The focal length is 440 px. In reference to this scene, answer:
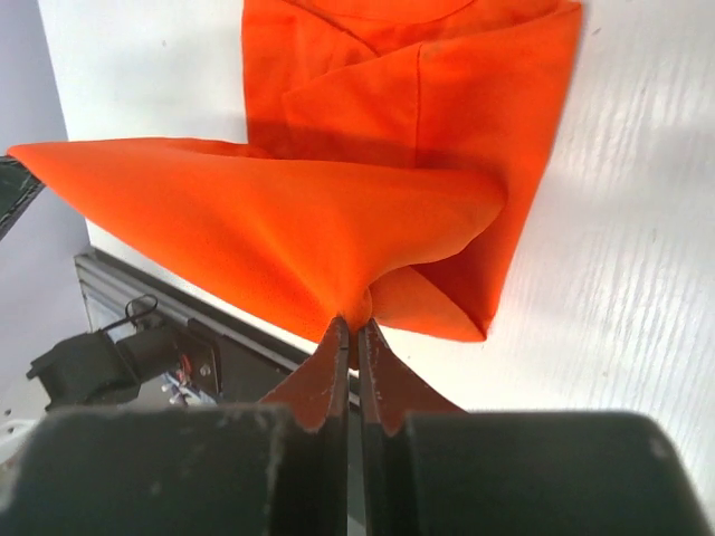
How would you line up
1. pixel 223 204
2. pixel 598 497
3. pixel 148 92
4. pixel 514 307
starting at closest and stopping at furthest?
pixel 598 497
pixel 223 204
pixel 514 307
pixel 148 92

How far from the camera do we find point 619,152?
0.700 feet

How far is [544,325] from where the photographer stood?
265 mm

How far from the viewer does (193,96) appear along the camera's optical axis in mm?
418

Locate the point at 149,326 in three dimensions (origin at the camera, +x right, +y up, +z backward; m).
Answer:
(-0.284, -0.070, -0.578)

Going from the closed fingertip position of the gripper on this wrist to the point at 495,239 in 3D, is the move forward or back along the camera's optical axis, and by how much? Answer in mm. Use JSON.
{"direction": "forward", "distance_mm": 111}

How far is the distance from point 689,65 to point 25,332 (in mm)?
906

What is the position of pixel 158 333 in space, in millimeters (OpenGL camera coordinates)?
(-259, -76, -551)

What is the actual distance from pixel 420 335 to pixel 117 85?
0.453 m

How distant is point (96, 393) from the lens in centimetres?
45.8

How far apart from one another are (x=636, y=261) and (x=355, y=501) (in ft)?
1.102

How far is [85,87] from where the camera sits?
0.542 meters

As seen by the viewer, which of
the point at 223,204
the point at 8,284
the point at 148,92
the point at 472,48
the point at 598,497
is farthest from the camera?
the point at 8,284

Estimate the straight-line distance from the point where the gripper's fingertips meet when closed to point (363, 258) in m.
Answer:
0.024

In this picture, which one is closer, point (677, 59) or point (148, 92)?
point (677, 59)

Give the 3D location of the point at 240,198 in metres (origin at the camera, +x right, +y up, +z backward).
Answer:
(-0.049, 0.031, -0.178)

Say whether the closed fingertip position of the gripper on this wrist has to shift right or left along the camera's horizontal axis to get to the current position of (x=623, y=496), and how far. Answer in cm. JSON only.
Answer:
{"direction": "right", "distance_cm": 1.9}

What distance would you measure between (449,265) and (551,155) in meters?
0.087

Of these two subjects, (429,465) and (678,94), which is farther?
(678,94)

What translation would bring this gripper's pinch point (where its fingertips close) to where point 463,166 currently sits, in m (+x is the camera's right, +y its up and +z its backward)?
(0.063, 0.082, -0.110)

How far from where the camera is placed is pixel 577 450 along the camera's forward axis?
0.031 meters

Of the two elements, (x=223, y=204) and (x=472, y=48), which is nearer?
(x=223, y=204)

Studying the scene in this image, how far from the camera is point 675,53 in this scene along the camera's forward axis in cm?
18.8

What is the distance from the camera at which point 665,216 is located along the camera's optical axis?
0.209 metres

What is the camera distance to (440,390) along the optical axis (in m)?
0.330

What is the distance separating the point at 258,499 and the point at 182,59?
47.4cm

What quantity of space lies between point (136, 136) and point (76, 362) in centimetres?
26.2
